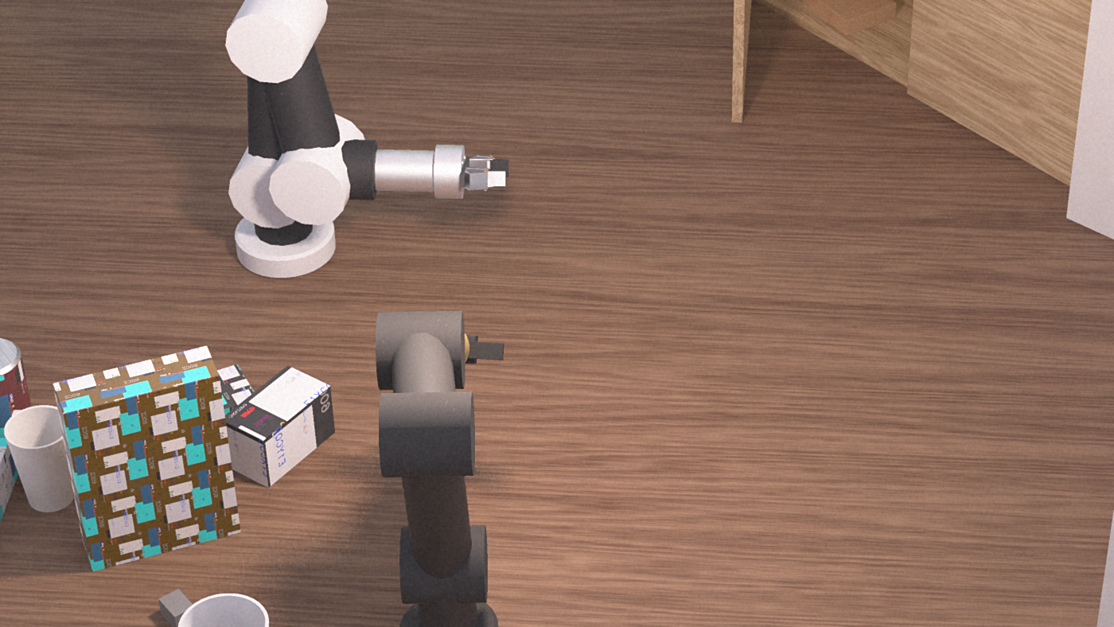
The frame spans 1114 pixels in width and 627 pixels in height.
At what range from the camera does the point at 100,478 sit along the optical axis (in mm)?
2821

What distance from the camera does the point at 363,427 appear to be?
307.8cm

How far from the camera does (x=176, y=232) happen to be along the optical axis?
3397mm

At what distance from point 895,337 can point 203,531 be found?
34.86 inches

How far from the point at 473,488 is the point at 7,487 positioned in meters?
0.538

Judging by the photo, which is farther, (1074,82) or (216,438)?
(1074,82)

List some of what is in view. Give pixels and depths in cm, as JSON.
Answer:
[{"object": "cup", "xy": [40, 457], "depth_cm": 291.1}, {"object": "block", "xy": [173, 606], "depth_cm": 281.6}]

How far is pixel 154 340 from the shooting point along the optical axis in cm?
321.9

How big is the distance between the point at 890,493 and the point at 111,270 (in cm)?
106.0

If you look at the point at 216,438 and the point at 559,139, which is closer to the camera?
the point at 216,438

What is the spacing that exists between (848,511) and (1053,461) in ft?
0.843

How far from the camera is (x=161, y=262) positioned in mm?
3347

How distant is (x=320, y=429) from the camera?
9.983ft

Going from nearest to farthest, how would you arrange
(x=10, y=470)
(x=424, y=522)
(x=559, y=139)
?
(x=424, y=522) → (x=10, y=470) → (x=559, y=139)

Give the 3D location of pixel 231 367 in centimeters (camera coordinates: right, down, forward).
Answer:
(-39.3, 6.5, 311.9)

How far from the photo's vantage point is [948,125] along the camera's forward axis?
11.637 ft

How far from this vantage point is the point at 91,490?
282.6cm

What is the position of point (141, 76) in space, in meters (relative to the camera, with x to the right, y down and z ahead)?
(-0.594, -0.338, 3.696)
